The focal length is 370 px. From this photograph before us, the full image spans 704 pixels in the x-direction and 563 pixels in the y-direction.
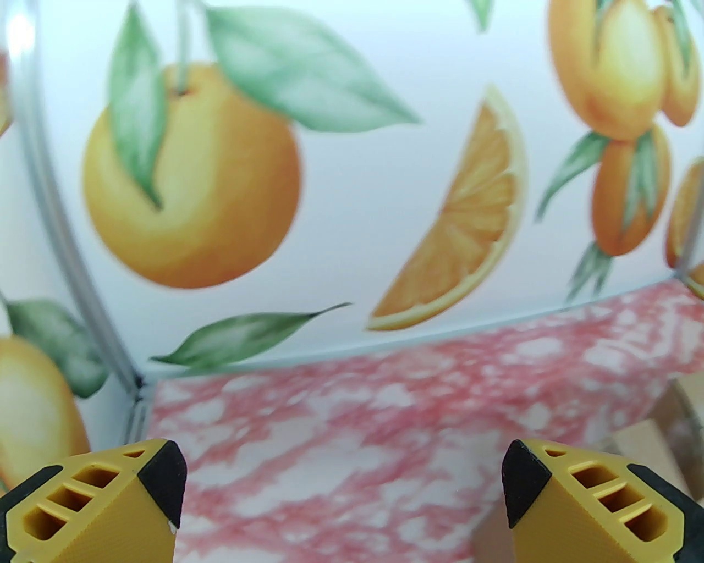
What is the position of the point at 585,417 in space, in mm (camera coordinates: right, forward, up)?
(321, 382, -176)

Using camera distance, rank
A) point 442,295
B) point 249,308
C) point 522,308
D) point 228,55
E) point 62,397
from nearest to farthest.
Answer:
point 228,55 < point 62,397 < point 249,308 < point 442,295 < point 522,308

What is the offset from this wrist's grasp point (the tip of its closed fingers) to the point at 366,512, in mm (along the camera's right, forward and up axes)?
(30, 236, -190)

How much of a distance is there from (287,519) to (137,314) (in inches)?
13.35

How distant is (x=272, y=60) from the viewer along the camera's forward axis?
0.325 m

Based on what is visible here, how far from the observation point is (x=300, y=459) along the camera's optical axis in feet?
1.267

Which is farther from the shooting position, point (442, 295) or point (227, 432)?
point (442, 295)

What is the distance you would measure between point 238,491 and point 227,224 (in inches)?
12.12

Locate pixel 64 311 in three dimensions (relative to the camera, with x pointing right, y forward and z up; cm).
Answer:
(-36.6, 37.9, -3.7)

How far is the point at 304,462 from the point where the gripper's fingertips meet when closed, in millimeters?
333

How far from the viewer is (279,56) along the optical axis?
32.3 centimetres

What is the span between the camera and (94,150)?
33.3 cm

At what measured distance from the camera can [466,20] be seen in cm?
31.8

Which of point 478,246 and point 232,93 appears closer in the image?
point 232,93

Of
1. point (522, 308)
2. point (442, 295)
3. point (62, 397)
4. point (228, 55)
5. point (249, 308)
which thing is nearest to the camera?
point (228, 55)

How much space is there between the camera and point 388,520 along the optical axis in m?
0.318

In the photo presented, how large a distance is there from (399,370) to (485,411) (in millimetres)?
132

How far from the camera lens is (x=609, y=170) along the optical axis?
0.446m

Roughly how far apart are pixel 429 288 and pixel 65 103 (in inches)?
21.40

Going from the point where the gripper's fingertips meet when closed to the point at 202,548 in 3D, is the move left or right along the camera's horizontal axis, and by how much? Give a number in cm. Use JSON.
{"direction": "left", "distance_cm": 14.2}

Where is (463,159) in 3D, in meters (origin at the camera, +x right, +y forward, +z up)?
(0.147, 0.416, 0.151)

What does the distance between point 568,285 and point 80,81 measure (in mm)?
785

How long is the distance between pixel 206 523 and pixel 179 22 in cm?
53.1

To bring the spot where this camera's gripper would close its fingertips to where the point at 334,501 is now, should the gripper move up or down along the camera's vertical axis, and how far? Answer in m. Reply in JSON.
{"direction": "down", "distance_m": 0.184}

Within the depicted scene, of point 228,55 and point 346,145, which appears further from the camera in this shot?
point 346,145

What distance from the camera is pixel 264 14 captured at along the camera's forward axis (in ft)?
0.961

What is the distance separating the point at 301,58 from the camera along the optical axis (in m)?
0.328
